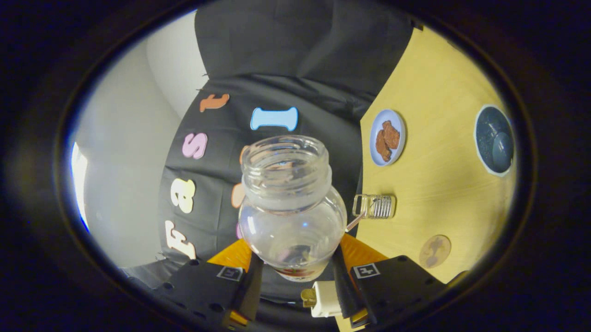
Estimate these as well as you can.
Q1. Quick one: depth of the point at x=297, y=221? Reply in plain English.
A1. Maybe 7.8 centimetres.

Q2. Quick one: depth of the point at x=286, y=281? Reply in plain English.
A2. Maybe 59.3 centimetres.

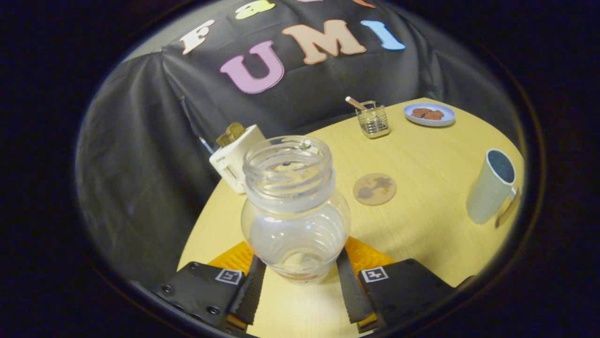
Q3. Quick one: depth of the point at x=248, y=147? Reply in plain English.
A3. Maybe 39.5 centimetres.

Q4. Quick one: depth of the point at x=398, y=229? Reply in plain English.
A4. Maybe 17.8 centimetres.

